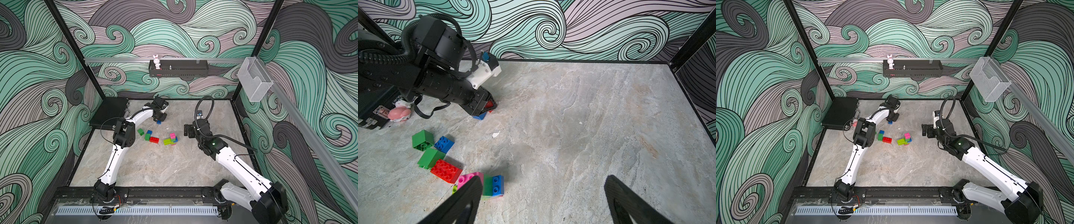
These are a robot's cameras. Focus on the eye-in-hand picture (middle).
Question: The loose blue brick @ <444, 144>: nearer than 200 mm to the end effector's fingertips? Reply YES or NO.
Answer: NO

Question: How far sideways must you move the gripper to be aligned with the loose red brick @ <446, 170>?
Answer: Left: 230 mm

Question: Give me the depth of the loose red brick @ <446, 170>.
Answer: ~304 mm

